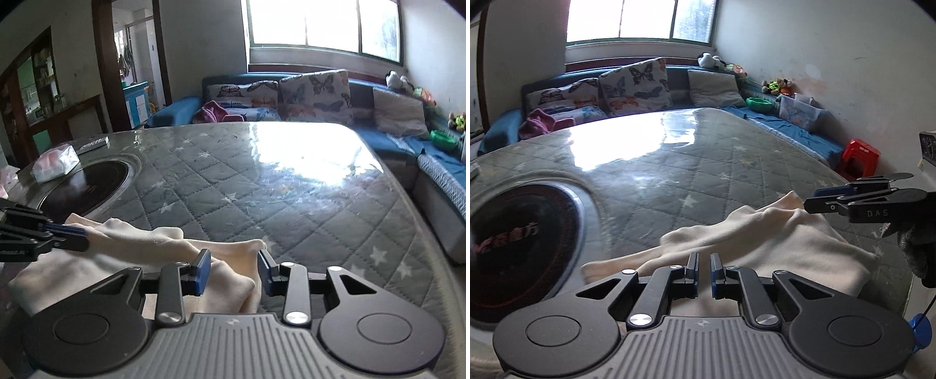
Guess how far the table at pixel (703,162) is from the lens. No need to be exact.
About 37cm.
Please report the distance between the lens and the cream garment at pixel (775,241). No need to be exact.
About 22cm.
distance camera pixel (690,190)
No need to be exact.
About 30cm.
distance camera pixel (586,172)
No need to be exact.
About 30cm.
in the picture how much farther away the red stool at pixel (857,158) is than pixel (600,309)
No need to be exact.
About 134cm.
